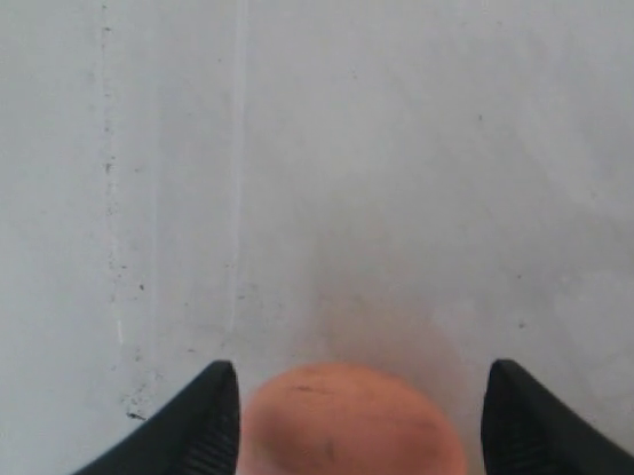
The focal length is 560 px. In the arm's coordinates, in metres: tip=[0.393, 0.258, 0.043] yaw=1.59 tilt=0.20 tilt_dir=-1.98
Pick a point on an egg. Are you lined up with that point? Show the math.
Egg: at (349, 452)
Where the gripper would land: (370, 374)
Gap right in the image ≈ -0.002 m
Gap up in the image ≈ -0.013 m
Image right, in the arm's axes = (cos(yaw), sin(yaw)) = (cos(1.59), sin(1.59)) = (-0.019, 1.000)
Image up, in the arm's axes = (-sin(yaw), cos(yaw)) = (-1.000, -0.019)
Move = gap right * image right + gap up * image up = -0.002 * (-0.019, 1.000) + (-0.013) * (-1.000, -0.019) = (0.013, -0.002) m
Goal = tip + move = (0.393, 0.258) + (0.013, -0.002) = (0.406, 0.256) m
Distance to move = sqrt(0.013^2 + (-0.002)^2) = 0.013 m
Lined up (within 0.02 m)? 0.013 < 0.02, so yes
